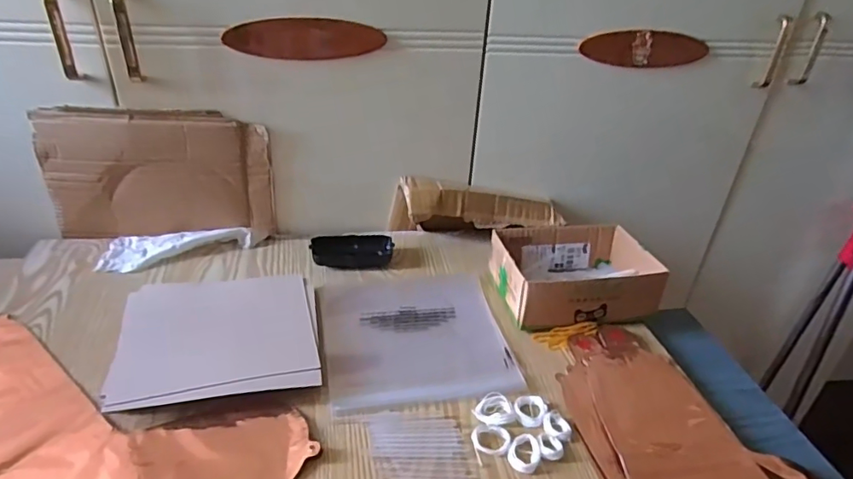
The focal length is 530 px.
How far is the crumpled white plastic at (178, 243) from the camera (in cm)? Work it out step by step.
Endpoints: (102, 254), (263, 239)
Actual span: about 21.5 cm
Span in pixels = sqrt((263 - 102)^2 + (254 - 239)^2) = 162 px
Depth = focal length * actual span / span in pixels = 530 * 21.5 / 162 = 70.3 cm
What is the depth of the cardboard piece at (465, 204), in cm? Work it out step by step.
Endpoints: (389, 216), (563, 217)
Actual span: about 25.8 cm
Span in pixels = sqrt((563 - 389)^2 + (217 - 216)^2) = 174 px
Depth = focal length * actual span / span in pixels = 530 * 25.8 / 174 = 78.6 cm
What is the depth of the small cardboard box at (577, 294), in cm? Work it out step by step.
Endpoints: (492, 280), (668, 271)
Actual span: about 22.1 cm
Span in pixels = sqrt((668 - 492)^2 + (280 - 271)^2) = 176 px
Depth = focal length * actual span / span in pixels = 530 * 22.1 / 176 = 66.6 cm
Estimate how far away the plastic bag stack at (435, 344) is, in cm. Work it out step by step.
Endpoints: (323, 373), (509, 348)
Actual span: about 21.5 cm
Span in pixels = sqrt((509 - 323)^2 + (373 - 348)^2) = 188 px
Depth = focal length * actual span / span in pixels = 530 * 21.5 / 188 = 60.6 cm
